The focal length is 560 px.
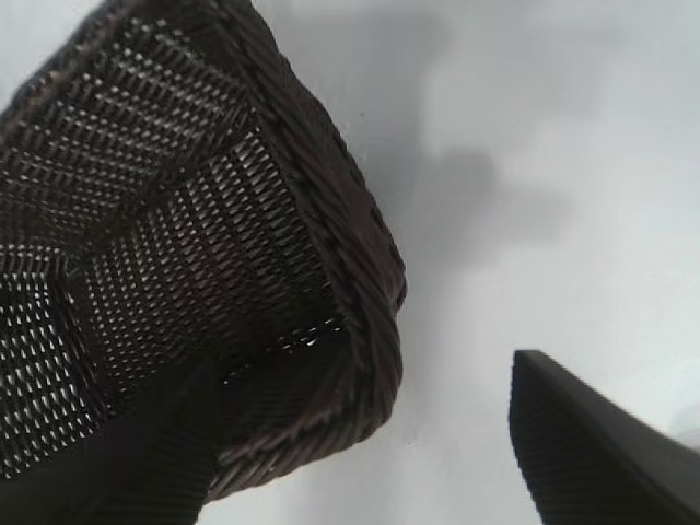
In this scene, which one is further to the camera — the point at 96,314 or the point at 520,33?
the point at 96,314

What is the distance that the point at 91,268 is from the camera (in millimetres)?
405

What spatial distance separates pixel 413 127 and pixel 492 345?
0.133 meters

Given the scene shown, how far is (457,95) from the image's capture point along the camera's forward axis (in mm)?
321

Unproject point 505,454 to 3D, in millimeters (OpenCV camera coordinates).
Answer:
(80, 108, 297)

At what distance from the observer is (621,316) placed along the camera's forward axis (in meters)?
0.278

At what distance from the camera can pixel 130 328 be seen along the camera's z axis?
0.392 m

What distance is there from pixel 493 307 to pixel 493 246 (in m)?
0.033

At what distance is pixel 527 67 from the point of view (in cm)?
30.6

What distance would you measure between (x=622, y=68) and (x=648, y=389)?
0.524 feet

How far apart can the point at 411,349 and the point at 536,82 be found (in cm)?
16.2

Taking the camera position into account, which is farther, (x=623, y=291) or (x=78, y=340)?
(x=78, y=340)

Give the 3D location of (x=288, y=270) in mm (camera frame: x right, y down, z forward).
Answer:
(-40, 13, 346)

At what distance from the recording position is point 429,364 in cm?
31.7

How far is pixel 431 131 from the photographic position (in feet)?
1.071

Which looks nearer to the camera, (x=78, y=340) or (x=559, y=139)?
(x=559, y=139)

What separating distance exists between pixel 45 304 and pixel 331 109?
0.241m

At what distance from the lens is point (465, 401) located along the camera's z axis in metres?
0.307

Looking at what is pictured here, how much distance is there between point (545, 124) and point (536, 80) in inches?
0.97

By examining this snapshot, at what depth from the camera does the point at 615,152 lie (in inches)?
11.20

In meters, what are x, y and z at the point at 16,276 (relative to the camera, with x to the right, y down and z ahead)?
(-0.227, 0.017, 0.381)
